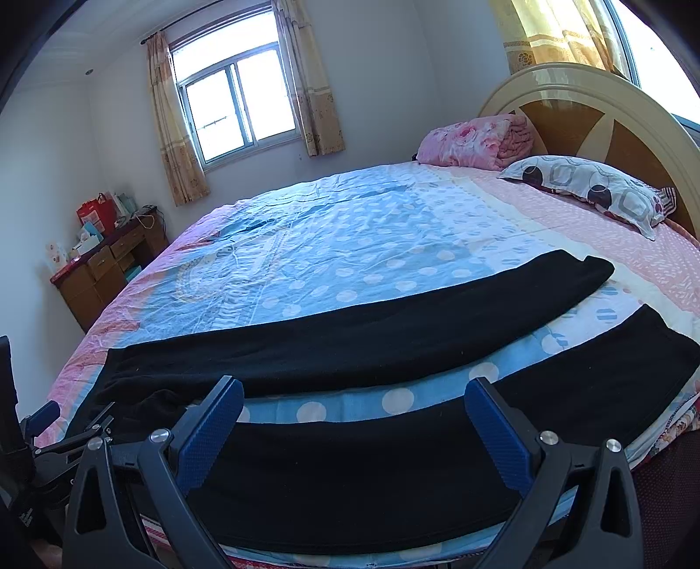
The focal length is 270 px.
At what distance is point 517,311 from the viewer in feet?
0.898

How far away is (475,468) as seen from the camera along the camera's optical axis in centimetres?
16.7

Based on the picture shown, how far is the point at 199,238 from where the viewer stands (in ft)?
3.053

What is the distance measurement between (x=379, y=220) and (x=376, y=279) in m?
0.268

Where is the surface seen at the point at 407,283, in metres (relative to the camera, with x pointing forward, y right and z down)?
(0.399, 0.083, -0.026)

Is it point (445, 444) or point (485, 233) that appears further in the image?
point (485, 233)

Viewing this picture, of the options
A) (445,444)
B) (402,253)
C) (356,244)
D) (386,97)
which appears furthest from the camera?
(386,97)

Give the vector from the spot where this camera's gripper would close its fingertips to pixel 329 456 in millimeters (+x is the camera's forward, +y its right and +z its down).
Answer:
(77, -22, 99)

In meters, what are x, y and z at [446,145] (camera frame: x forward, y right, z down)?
(1.096, 0.454, -0.761)

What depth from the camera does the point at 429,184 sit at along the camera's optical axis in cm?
84.6

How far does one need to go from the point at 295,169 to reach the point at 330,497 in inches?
94.19

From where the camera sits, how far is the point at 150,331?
0.445m

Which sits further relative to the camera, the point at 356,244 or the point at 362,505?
the point at 356,244

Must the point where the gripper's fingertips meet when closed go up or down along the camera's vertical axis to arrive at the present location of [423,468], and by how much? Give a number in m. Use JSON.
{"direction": "down", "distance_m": 0.099}

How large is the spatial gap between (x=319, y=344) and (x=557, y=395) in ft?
0.888

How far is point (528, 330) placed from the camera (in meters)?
0.250

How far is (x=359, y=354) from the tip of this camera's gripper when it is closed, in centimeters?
16.5

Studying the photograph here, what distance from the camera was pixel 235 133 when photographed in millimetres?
1918

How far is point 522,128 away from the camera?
2.962ft

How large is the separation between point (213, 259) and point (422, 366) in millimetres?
654

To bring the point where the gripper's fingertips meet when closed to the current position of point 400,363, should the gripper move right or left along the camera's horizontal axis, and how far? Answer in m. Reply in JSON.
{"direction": "right", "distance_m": 0.047}

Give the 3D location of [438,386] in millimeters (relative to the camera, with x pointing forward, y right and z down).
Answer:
(247, 84, 84)

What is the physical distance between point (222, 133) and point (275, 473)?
2648 millimetres

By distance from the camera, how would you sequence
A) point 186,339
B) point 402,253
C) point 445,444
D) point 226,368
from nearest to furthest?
point 445,444 → point 226,368 → point 186,339 → point 402,253

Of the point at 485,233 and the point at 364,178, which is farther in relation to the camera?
the point at 364,178

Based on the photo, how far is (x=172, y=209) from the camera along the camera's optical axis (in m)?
2.085

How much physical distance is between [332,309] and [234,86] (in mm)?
2521
